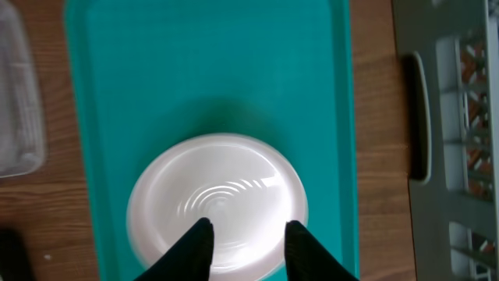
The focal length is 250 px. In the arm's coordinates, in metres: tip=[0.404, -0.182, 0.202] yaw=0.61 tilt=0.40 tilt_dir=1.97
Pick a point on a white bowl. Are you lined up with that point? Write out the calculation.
White bowl: pixel (222, 179)
Where the gripper would land: (233, 159)
Gap right in the picture: about -0.013 m
Gap up in the picture: about -0.022 m
Picture right, in the arm's axes = (cos(yaw), sin(yaw)) = (cos(0.61), sin(0.61)) = (0.820, 0.573)
Picture up, in the arm's axes = (-sin(yaw), cos(yaw)) = (-0.573, 0.820)
Move = gap right * picture right + gap up * picture up = -0.013 * (0.820, 0.573) + (-0.022) * (-0.573, 0.820) = (0.002, -0.025) m
New position = tip + move = (0.404, -0.182) + (0.002, -0.025) = (0.406, -0.207) m
Length of the move = sqrt(0.002^2 + (-0.025)^2) = 0.025 m
Lined up (within 0.02 m)? 0.025 >= 0.02, so no
